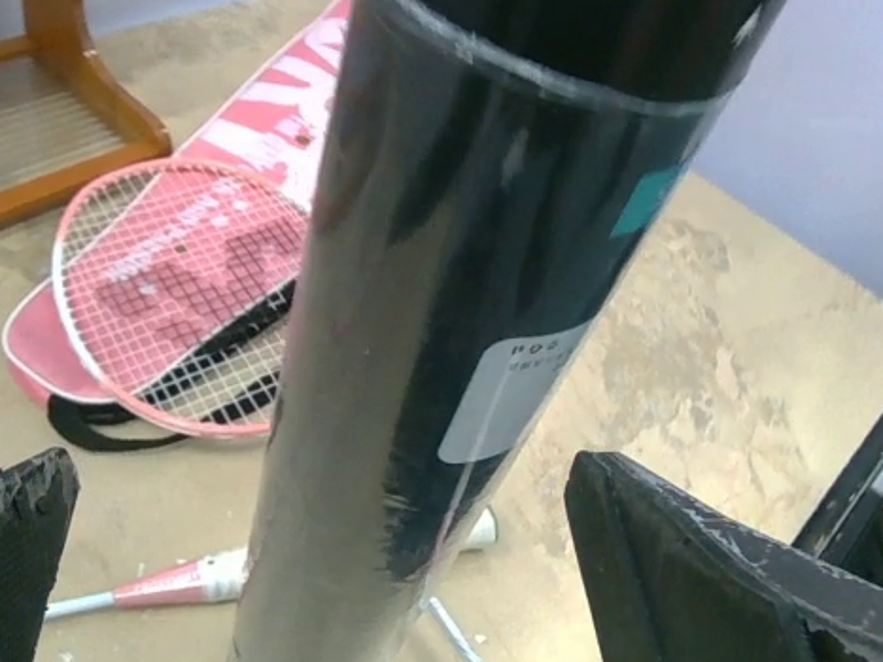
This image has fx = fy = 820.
Question: Looking at the image, how far left or right of the fingertips is the black tube near (539, 69)?
a) left: 2.9 cm
b) right: 2.9 cm
Answer: b)

Question: would 0.9 cm of forward travel leave the gripper short of the black tube near (539, 69)
a) No
b) Yes
Answer: b)

